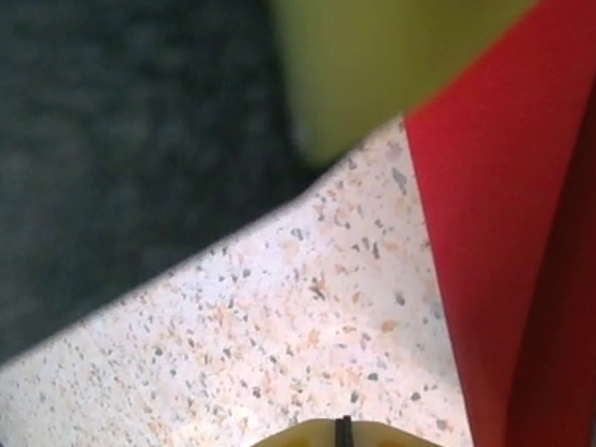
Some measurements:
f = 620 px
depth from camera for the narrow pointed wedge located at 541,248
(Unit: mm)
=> 85 mm
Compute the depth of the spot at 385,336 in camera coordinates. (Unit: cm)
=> 11.3 cm
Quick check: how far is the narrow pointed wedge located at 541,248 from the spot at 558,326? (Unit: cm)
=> 1.1 cm
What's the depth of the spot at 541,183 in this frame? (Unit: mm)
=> 82 mm
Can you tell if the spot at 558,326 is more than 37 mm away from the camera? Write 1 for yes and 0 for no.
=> 1
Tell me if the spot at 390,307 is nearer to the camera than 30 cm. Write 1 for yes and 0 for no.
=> 1
